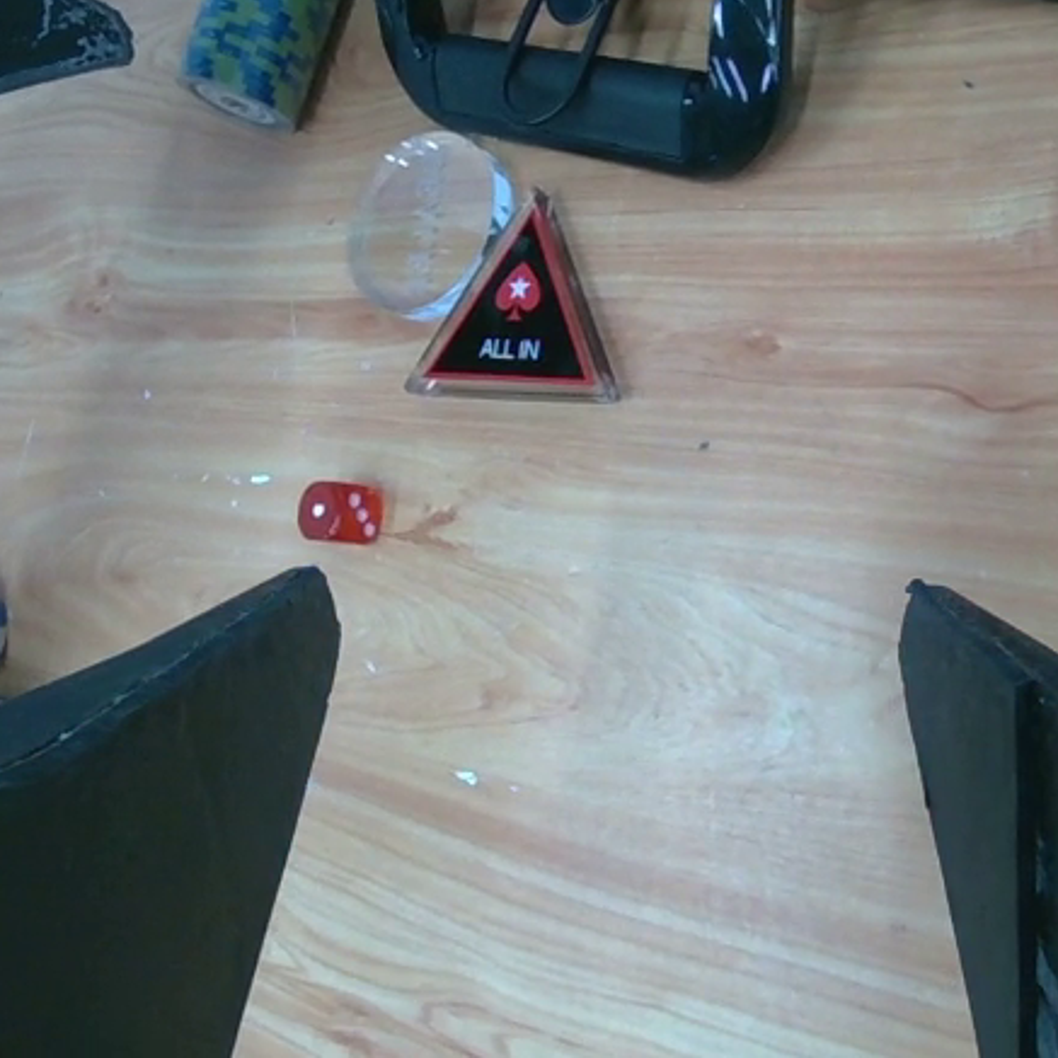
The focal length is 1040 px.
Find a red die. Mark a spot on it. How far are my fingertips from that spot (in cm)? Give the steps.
Where the fingertips would meet: at (614, 597), depth ≈ 14.9 cm
Red die: at (342, 507), depth ≈ 30.1 cm
Ahead = object depth − fingertip depth = 30.1 − 14.9 = 15.2 cm
Right of the fingertips ≈ -8.5 cm
Down from the fingertips ≈ -0.8 cm
Distance = √(ahead² + right² + down²) = √(15.2² + (-8.5)² + (-0.8)²) = 17.4 cm
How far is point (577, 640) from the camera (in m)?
0.274
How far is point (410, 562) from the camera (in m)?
0.304
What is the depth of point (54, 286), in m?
0.410
